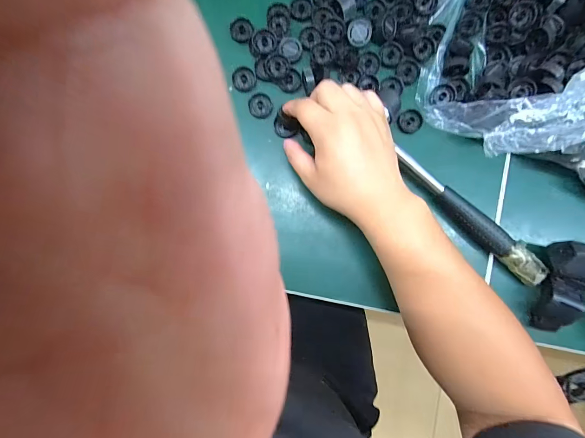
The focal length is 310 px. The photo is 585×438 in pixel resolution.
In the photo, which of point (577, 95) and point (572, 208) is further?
point (572, 208)

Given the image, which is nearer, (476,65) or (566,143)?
(566,143)

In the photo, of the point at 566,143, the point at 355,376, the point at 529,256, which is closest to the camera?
the point at 566,143

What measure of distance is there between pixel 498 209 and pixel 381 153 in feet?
0.552

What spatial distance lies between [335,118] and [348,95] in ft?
0.104

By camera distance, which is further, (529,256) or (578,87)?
(529,256)

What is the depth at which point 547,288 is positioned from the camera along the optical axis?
31.2 centimetres

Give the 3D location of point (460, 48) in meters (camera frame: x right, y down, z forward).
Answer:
(0.181, -0.184, 0.337)

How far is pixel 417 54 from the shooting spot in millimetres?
337

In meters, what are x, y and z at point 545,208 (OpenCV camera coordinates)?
(0.273, -0.012, 0.338)

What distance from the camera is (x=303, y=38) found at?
1.105ft

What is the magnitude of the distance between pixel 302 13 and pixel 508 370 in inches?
15.75

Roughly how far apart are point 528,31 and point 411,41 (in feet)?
0.387

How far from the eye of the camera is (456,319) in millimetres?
265

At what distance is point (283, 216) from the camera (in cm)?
33.2

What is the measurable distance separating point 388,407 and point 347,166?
43.8 centimetres

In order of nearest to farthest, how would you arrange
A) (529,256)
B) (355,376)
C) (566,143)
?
(566,143) < (529,256) < (355,376)

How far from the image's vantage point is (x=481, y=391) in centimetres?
27.4

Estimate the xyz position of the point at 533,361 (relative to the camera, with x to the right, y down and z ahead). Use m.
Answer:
(0.210, 0.124, 0.272)

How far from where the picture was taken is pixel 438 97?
1.100 ft

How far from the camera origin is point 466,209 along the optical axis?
0.316 metres

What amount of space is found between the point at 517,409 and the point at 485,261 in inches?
5.39

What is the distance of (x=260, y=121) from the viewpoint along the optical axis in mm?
340
